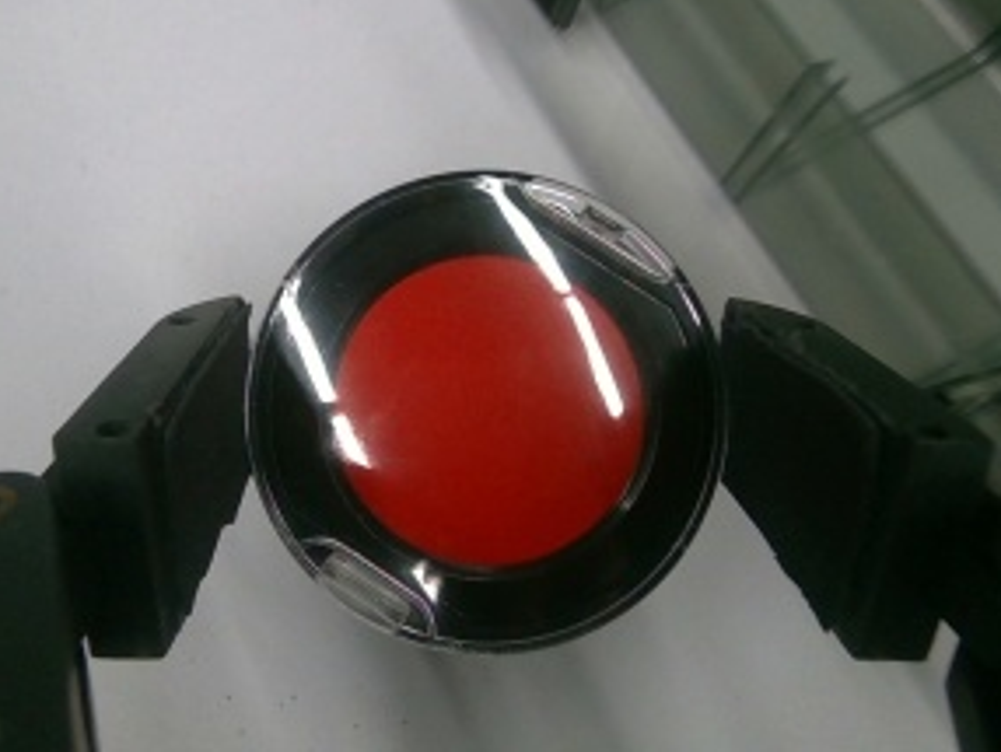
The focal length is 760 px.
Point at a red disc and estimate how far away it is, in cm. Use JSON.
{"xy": [488, 424], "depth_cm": 8.4}
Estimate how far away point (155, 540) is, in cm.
6.9
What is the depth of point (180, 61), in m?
0.159
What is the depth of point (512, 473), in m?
0.084
